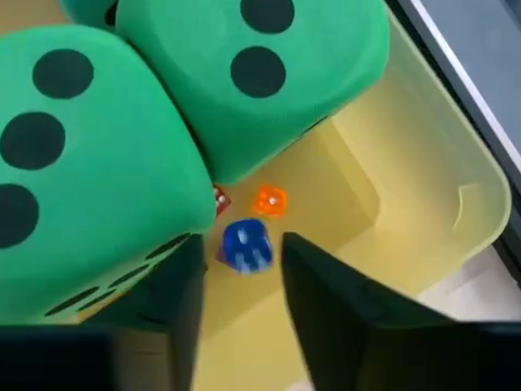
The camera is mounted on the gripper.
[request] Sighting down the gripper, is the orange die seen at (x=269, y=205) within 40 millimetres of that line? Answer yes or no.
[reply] yes
